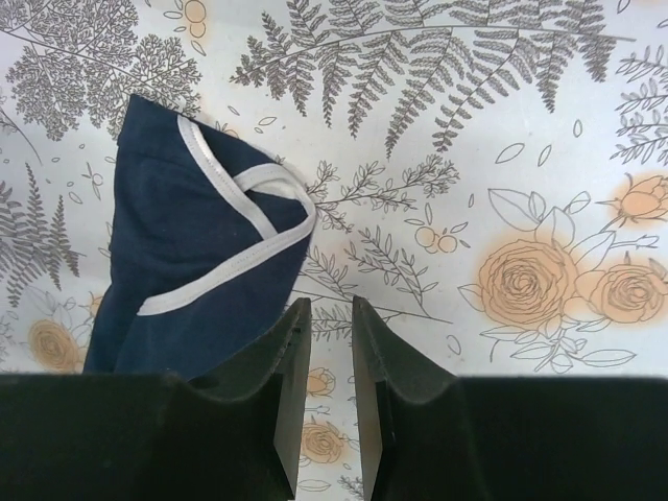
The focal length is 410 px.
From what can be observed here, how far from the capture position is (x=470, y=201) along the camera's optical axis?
0.584 feet

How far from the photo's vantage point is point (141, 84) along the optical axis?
0.20 metres

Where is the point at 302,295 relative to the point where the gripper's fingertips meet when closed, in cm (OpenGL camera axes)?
(-1.5, -0.2, -6.1)

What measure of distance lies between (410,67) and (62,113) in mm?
188

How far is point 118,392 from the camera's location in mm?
34

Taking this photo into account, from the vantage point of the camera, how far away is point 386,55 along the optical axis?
0.565 feet

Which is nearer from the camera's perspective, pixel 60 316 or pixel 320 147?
pixel 320 147

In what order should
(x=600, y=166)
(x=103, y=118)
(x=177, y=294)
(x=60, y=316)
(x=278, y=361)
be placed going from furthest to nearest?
(x=60, y=316) → (x=103, y=118) → (x=177, y=294) → (x=600, y=166) → (x=278, y=361)

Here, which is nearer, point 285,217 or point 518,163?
point 518,163

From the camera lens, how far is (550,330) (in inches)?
7.18

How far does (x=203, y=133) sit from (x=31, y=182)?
0.12 meters

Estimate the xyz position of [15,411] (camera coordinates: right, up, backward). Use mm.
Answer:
(-26, -13, -33)

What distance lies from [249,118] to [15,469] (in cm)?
18.4

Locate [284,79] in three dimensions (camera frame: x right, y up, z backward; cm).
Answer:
(-2.3, 8.0, -18.6)

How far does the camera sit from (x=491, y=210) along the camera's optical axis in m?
0.18

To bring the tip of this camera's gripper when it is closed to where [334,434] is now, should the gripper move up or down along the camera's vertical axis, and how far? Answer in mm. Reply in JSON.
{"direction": "down", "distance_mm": 81}

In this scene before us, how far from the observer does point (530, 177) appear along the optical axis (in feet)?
0.56

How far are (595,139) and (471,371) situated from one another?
115 millimetres

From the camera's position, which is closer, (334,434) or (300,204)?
(300,204)

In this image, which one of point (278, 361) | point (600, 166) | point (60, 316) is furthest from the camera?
point (60, 316)

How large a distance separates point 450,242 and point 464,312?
3.4cm

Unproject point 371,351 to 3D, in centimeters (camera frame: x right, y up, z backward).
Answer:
(0.9, -2.3, -9.6)

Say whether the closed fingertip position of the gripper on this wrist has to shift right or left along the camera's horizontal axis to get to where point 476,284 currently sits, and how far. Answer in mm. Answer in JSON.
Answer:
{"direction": "right", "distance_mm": 66}

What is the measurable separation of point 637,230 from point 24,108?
1.022 ft

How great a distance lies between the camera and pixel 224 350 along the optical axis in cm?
20.3

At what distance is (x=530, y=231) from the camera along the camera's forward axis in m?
0.17

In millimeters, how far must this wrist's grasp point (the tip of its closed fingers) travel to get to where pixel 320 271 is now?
57
